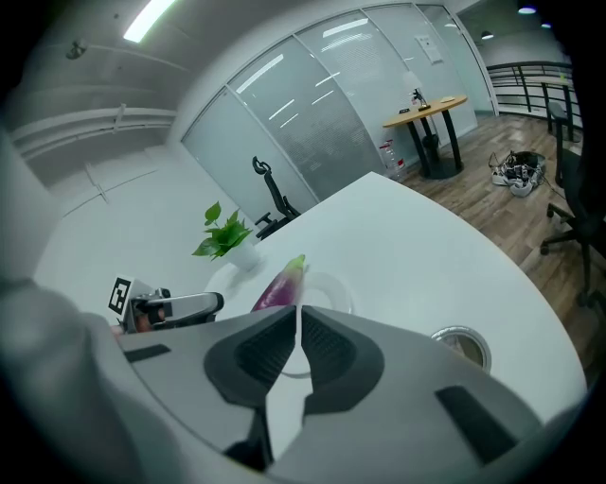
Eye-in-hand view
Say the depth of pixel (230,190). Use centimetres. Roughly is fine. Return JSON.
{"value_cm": 206}
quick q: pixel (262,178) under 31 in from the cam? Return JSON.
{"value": false}
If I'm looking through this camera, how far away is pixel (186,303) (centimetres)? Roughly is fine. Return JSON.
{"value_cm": 14}
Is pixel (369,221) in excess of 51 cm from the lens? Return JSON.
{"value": false}
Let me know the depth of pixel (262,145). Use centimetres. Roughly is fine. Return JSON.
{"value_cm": 169}
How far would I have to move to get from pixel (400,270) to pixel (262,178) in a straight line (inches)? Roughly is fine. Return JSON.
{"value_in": 84}
